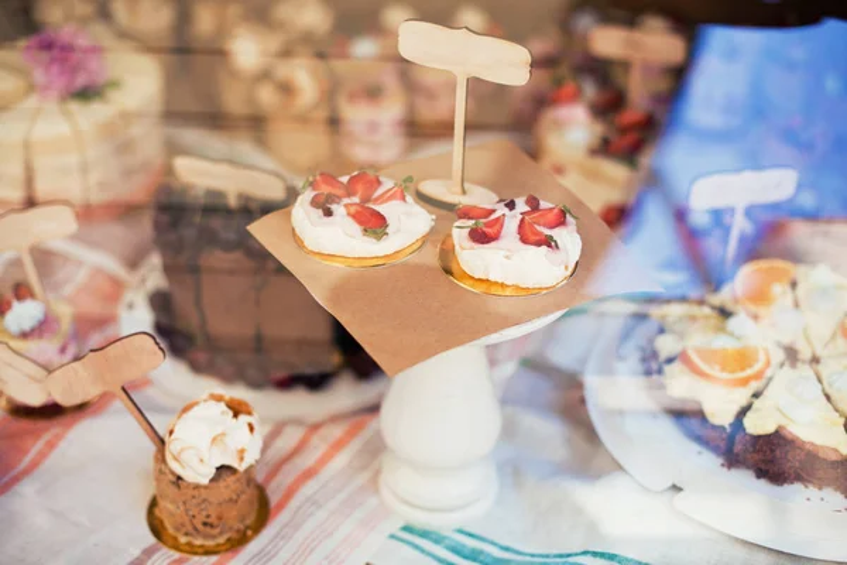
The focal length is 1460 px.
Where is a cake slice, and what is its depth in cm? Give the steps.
Location: (709, 370)
Endpoints: (686, 302), (729, 447)
Size in pixels = sqrt((729 - 686)^2 + (447 - 302)^2) = 151 px
Actual size ≈ 10.5 cm
Depth = focal length * actual size / size in pixels = 1460 * 10.5 / 151 = 101.5 cm
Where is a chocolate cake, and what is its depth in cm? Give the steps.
Location: (239, 297)
Endpoints: (157, 195), (318, 387)
Size in pixels = sqrt((318 - 157)^2 + (387 - 195)^2) = 251 px
Actual size ≈ 19.0 cm
Depth = focal length * actual size / size in pixels = 1460 * 19.0 / 251 = 110.5 cm
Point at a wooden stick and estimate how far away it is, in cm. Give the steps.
Location: (465, 67)
Endpoints: (448, 27), (465, 192)
Size in pixels = sqrt((465 - 448)^2 + (192 - 27)^2) = 166 px
Actual size ≈ 10.8 cm
Depth = focal length * actual size / size in pixels = 1460 * 10.8 / 166 = 95.0 cm
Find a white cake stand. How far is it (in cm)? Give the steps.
Location: (445, 435)
Endpoints: (414, 523), (479, 339)
Size in pixels = sqrt((479 - 414)^2 + (523 - 339)^2) = 195 px
Actual size ≈ 13.2 cm
Depth = focal length * actual size / size in pixels = 1460 * 13.2 / 195 = 98.8 cm
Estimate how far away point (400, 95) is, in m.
1.428
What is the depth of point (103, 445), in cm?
105.2
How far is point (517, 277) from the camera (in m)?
0.911
